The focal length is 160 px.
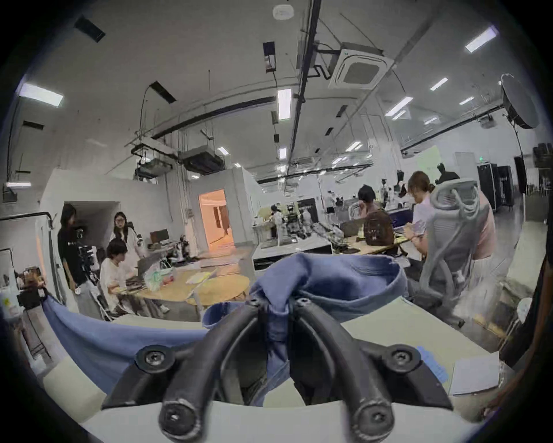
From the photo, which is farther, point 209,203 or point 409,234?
point 209,203

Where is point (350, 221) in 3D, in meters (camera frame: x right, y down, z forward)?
(0.692, 0.001, 1.428)

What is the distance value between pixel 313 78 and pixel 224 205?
5.491m

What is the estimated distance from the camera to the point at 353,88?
2279 mm

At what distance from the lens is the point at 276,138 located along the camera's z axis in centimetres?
738.8

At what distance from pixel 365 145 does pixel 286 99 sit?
472.4cm

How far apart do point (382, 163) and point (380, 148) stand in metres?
0.583

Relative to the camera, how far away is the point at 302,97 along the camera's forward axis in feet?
9.899

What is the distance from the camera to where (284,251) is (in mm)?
1185

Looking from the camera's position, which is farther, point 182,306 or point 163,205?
point 163,205

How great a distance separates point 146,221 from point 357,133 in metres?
8.724

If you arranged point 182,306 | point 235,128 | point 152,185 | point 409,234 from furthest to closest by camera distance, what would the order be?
point 235,128, point 152,185, point 182,306, point 409,234

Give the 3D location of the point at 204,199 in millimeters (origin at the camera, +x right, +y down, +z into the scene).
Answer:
(-2852, -869, 6029)

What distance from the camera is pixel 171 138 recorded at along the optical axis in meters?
4.707

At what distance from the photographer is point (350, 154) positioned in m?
6.920

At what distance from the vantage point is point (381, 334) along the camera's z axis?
0.480m

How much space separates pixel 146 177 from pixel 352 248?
6.605 metres

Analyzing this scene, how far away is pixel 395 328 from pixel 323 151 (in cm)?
841.4

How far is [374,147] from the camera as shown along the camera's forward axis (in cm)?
509.3

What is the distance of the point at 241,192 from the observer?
594.8cm

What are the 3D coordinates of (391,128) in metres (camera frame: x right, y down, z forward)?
(4.423, -3.577, 4.594)

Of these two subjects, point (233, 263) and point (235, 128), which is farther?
point (235, 128)

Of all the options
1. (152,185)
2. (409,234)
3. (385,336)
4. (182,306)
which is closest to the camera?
(385,336)
